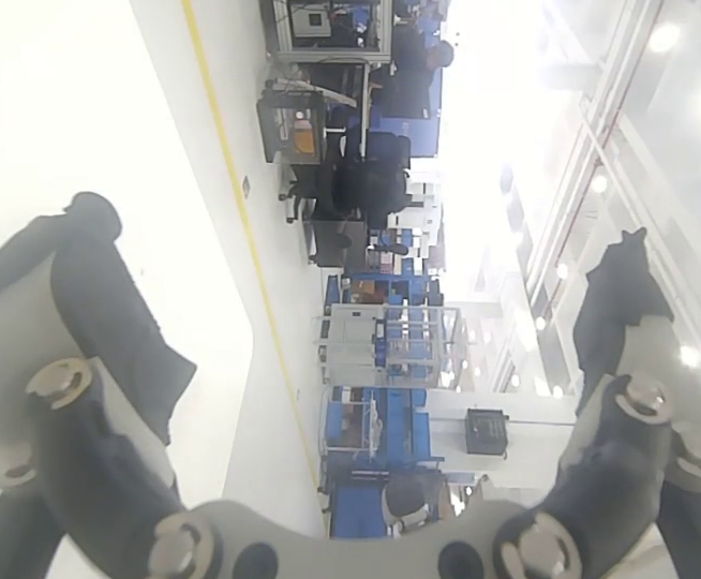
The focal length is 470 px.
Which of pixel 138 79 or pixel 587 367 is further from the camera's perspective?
pixel 138 79

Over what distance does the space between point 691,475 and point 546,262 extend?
7.62 metres

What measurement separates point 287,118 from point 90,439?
332.4 centimetres

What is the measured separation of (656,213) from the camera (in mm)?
5182

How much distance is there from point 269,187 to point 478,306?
470.1 centimetres

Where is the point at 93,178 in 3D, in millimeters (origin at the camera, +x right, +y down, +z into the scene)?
(-229, -104, 430)

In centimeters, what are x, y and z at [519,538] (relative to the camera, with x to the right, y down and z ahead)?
(2.6, 3.7, 7.7)

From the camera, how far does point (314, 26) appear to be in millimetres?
2987

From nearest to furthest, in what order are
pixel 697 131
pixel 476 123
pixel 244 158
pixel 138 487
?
pixel 138 487 < pixel 244 158 < pixel 697 131 < pixel 476 123

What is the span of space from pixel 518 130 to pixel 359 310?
3413 mm

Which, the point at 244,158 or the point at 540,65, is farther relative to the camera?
the point at 540,65

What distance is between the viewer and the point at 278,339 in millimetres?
4022

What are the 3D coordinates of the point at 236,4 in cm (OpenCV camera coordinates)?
(-64.2, -162.4, 253.2)

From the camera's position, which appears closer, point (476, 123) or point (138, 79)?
point (138, 79)

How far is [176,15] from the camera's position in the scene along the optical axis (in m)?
1.89

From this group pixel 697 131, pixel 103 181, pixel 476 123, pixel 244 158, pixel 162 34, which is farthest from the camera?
pixel 476 123

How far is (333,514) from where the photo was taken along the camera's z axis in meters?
6.14

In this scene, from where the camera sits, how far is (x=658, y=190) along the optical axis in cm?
515.3

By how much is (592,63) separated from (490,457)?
512.1cm

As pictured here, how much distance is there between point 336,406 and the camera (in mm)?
6277

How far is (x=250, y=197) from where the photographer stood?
3129mm

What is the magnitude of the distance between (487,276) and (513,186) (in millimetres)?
1462

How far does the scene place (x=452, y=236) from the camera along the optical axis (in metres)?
7.05
